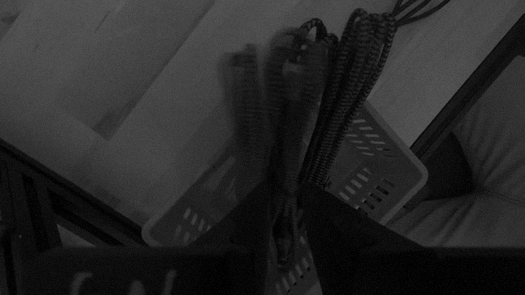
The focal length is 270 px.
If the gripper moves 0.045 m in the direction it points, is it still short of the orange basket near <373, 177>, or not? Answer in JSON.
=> {"value": true}
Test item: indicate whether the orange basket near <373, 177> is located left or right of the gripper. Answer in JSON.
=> {"value": "right"}
